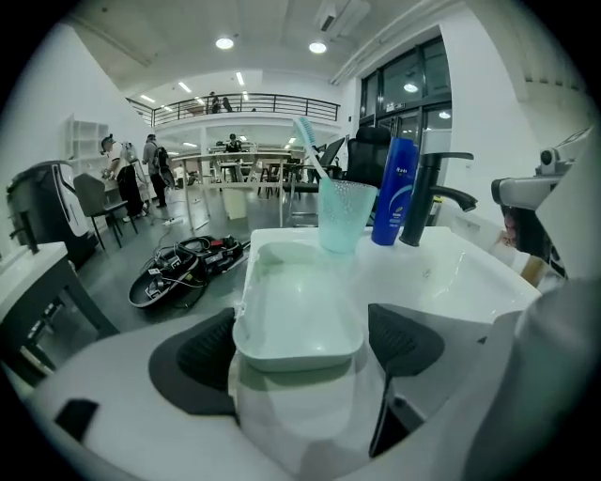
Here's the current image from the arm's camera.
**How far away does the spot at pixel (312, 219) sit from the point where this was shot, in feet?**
5.8

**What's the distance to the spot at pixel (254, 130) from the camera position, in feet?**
14.2

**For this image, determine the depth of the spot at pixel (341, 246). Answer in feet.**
0.6

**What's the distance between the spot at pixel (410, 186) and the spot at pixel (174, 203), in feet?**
12.0

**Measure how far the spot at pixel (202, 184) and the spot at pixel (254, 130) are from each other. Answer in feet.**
15.0

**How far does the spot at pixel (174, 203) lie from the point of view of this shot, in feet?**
7.7

